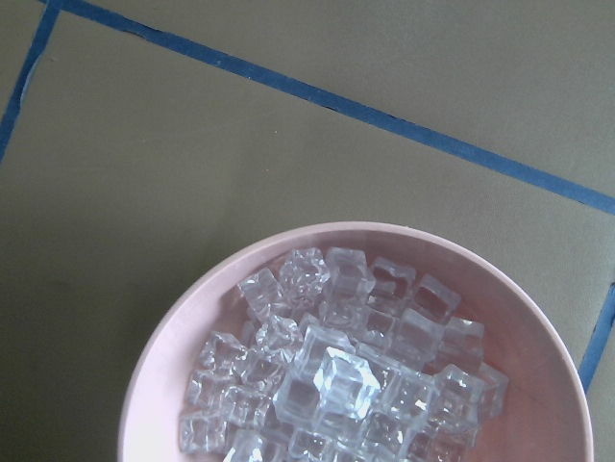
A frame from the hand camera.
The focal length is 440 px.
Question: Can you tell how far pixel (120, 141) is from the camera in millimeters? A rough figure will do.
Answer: 288mm

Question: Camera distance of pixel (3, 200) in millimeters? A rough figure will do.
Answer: 291mm

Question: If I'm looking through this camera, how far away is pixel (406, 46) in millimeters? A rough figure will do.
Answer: 283mm

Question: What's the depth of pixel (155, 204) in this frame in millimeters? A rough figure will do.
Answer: 288mm

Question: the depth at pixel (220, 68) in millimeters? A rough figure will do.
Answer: 286mm

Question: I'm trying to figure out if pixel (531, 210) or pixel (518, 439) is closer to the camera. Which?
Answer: Pixel (518, 439)

